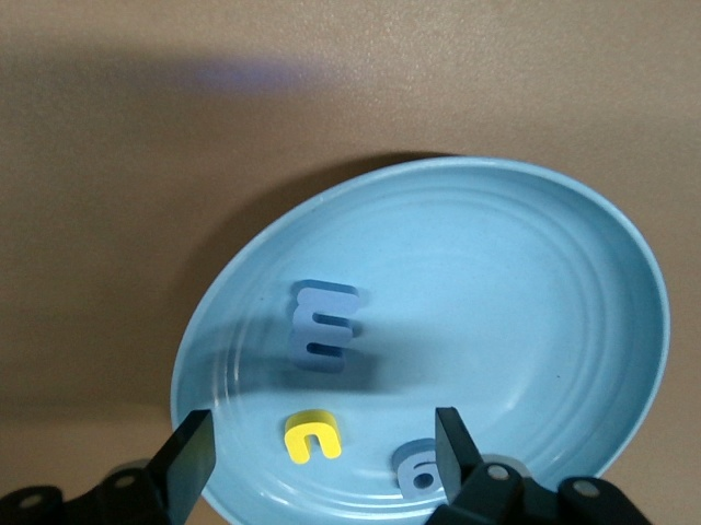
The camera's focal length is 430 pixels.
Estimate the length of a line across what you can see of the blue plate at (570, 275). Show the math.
Actual span ≈ 18.4 cm
Opposite edges: (171, 406), (662, 278)
Span in pixels = sqrt((662 - 171)^2 + (406 - 278)^2) = 507 px
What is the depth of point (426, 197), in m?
0.151
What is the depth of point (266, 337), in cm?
16.7
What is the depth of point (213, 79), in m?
0.133
